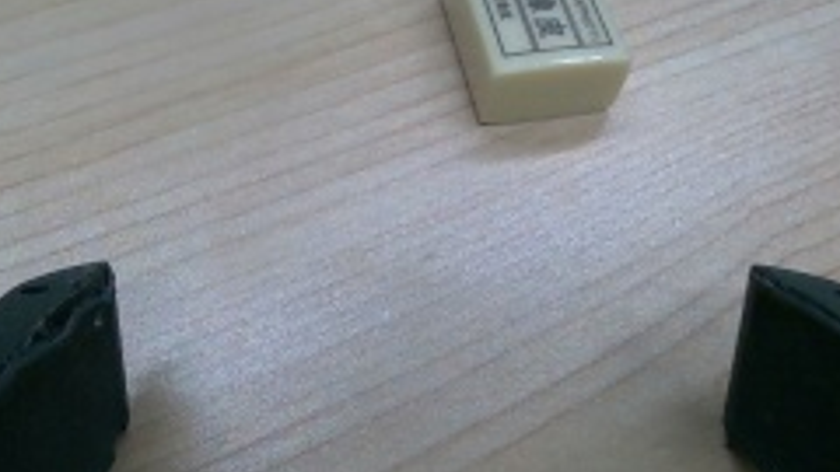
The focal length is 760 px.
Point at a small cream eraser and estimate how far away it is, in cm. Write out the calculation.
Position in the image: (537, 40)
Endpoints: (456, 45), (603, 1)
Apparent size = sqrt((603 - 456)^2 + (45 - 1)^2) = 153 px
Real size ≈ 2.4 cm
Distance = focal length * real size / apparent size = 760 * 2.4 / 153 = 11.9 cm
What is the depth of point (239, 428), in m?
0.102
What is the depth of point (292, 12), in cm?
13.8
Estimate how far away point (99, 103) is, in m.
0.128
